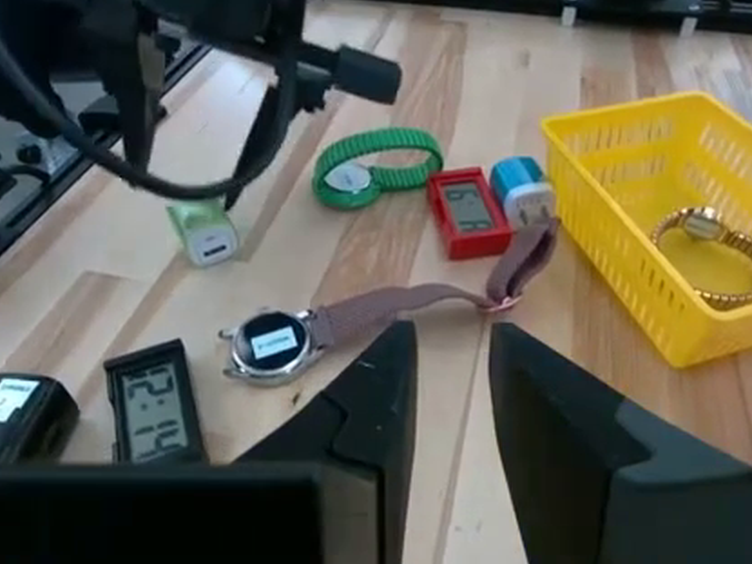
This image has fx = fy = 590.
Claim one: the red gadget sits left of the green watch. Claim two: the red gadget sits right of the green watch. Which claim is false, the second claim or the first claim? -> The first claim
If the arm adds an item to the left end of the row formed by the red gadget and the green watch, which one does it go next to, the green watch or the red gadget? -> The green watch
